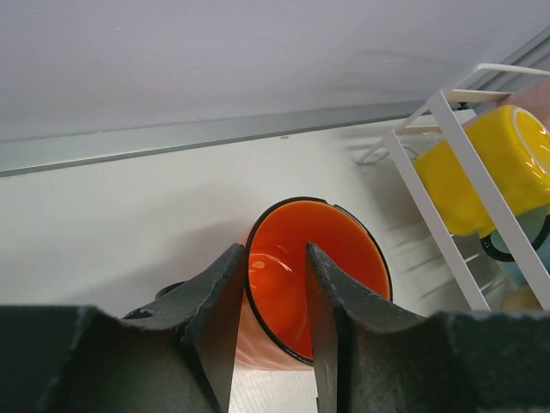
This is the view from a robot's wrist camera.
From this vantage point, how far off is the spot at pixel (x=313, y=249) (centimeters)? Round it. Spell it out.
fourteen centimetres

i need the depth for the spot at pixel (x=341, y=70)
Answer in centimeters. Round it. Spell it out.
thirty-two centimetres

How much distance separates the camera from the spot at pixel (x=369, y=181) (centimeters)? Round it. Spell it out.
thirty-five centimetres

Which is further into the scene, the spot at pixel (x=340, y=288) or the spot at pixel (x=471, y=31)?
the spot at pixel (x=471, y=31)

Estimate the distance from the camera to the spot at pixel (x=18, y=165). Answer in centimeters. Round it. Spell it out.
twenty-one centimetres

